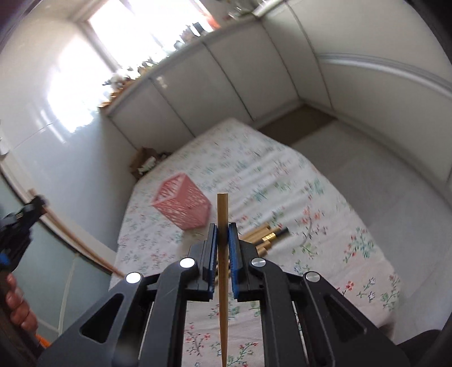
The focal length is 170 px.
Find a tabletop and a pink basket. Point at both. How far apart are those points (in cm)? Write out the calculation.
Tabletop: at (325, 226), depth ≈ 20.5 cm
Pink basket: at (184, 207), depth ≈ 30.6 cm
Gap across the image ≈ 21.0 cm
Depth gap = 30.6 − 20.5 = 10.1 cm
Straight-line distance = √(gap across the image² + depth gap²) = √(21.0² + 10.1²) = 23.3 cm
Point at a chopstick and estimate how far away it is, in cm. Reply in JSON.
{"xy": [223, 282], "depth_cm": 11.8}
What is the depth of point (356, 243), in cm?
16.1
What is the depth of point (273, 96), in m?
1.004
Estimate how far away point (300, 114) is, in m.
1.011
